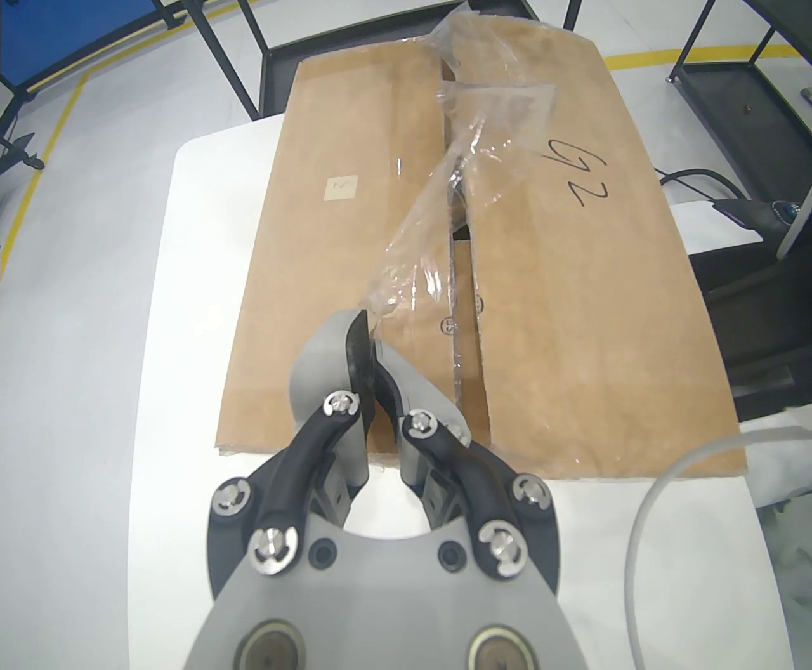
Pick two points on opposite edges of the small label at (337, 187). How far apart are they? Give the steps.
Physical size ≈ 1.9 cm
Endpoints: (325, 189), (356, 186)
Size in pixels = sqrt((356 - 325)^2 + (189 - 186)^2) = 31 px
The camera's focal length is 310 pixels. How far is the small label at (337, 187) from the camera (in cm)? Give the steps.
Depth = focal length * physical size / size in pixels = 310 * 1.9 / 31 = 19.0 cm
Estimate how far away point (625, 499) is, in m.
0.250
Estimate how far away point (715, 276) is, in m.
0.534
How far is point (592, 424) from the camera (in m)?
0.116
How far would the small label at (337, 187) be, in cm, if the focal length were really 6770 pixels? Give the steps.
Depth = focal length * physical size / size in pixels = 6770 * 1.9 / 31 = 414.9 cm
